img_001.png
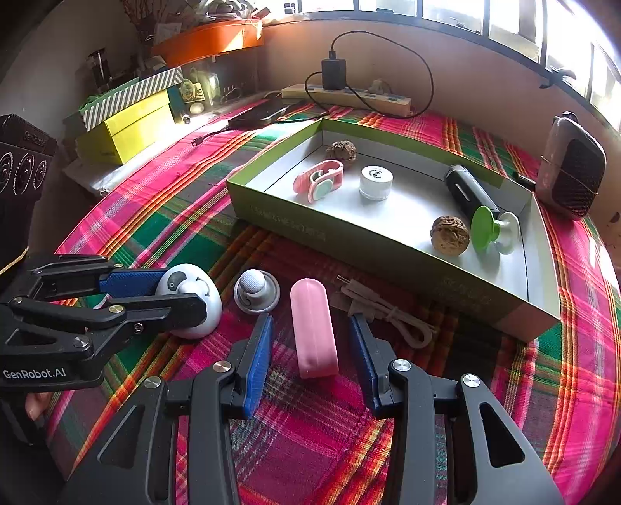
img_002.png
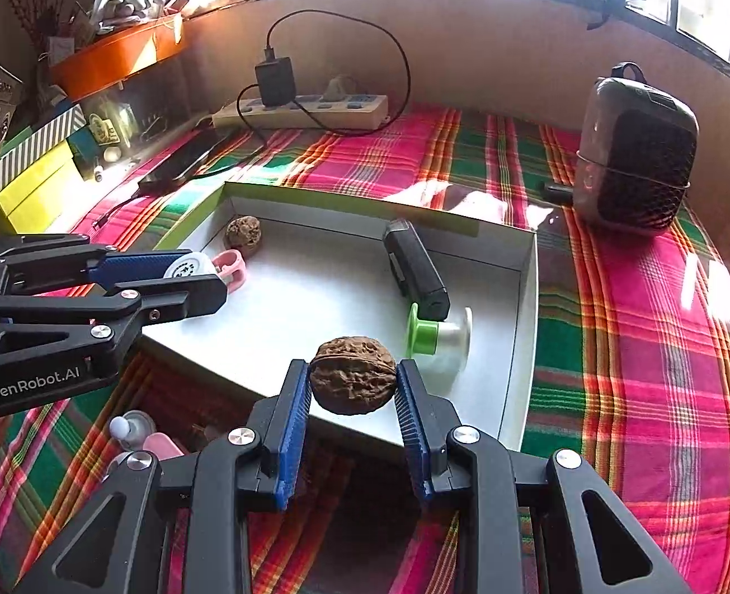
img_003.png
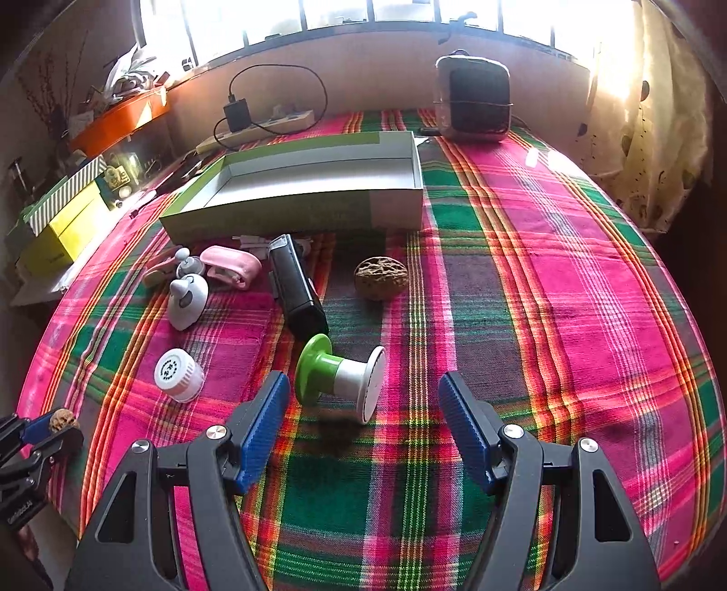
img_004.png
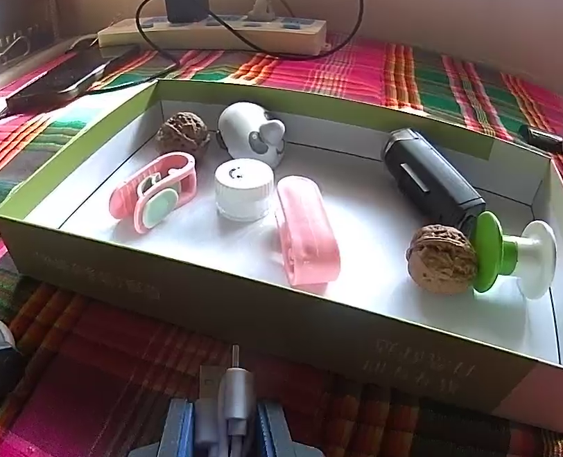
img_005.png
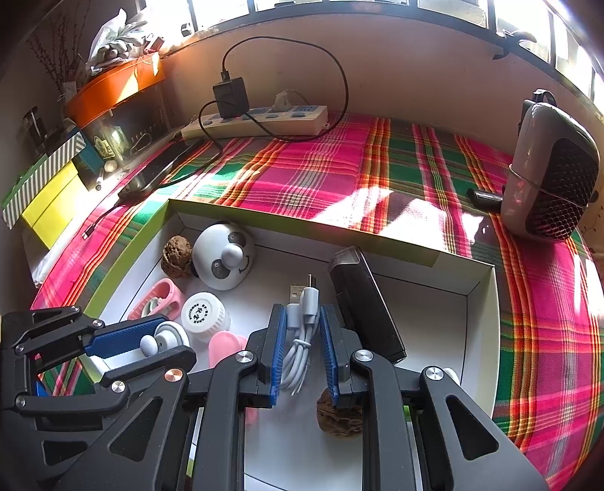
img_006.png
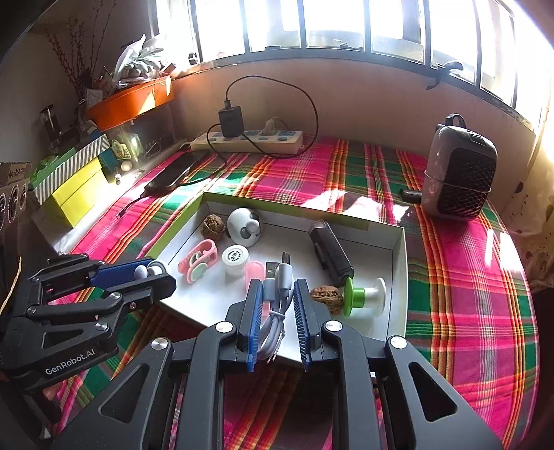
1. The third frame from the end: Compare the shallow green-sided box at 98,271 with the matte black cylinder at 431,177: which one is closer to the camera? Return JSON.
{"estimate": "shallow green-sided box"}
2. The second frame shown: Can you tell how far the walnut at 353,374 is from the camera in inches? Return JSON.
{"estimate_in": 4.3}
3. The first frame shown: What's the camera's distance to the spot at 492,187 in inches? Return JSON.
{"estimate_in": 6.9}
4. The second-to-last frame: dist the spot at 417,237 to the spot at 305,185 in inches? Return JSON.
{"estimate_in": 4.4}
